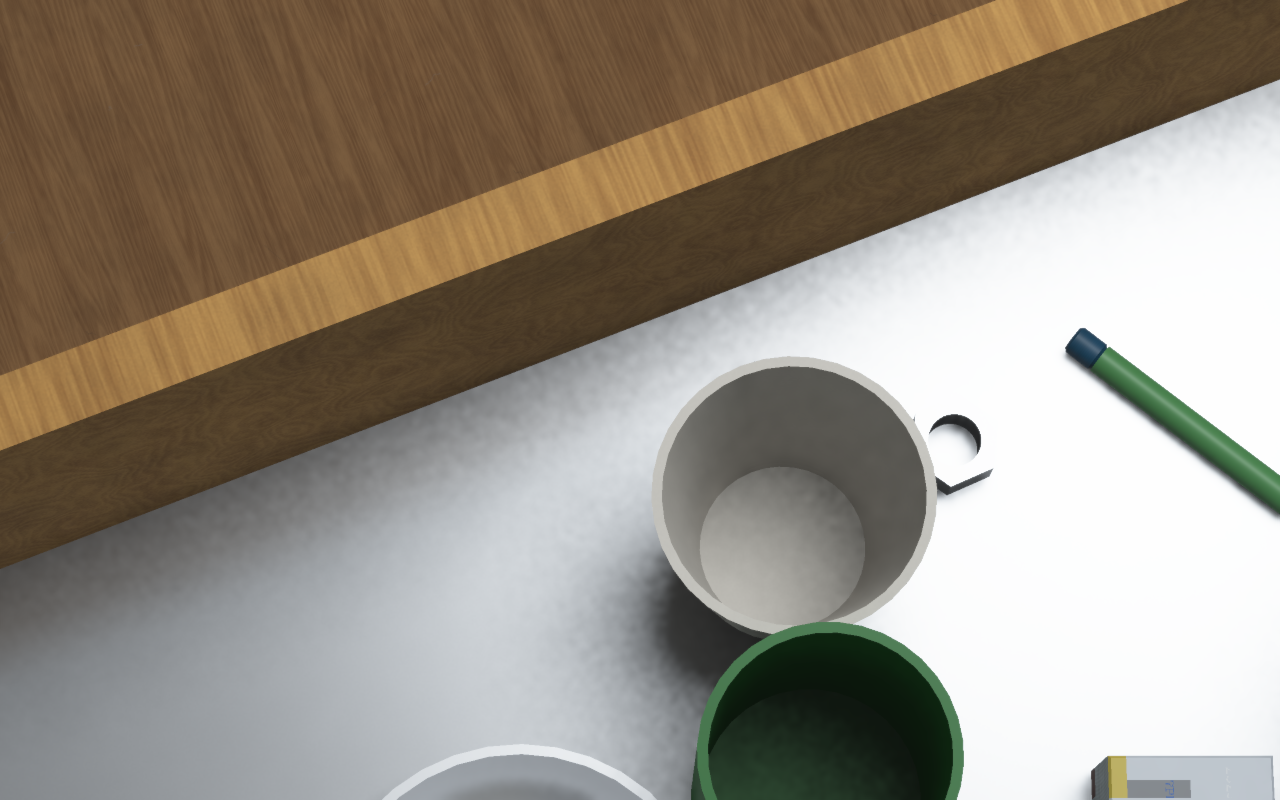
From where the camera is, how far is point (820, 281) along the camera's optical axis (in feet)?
3.375

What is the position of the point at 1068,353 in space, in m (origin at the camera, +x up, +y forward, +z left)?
(0.015, 1.018, -0.135)

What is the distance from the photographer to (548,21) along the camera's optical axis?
1973mm

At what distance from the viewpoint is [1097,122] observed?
1007 millimetres

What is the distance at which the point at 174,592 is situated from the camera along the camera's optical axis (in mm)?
1005

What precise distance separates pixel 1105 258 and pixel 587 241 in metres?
0.200

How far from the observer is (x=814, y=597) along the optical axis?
1001 mm

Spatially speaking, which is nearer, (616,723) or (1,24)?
(616,723)

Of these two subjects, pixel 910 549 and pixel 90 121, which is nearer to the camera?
pixel 910 549

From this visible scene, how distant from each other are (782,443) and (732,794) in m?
0.108

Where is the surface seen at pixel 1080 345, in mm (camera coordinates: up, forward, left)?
(17, 1014, -138)

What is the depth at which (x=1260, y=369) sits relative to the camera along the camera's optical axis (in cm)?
102.2

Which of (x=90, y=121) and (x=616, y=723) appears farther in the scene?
(x=90, y=121)

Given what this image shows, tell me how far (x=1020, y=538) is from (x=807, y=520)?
67 millimetres

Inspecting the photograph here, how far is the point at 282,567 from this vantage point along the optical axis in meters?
1.007

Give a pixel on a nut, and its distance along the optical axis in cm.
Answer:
(978,429), 100.4 cm

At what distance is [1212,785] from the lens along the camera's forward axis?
95.3cm

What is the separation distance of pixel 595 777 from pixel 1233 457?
222 millimetres
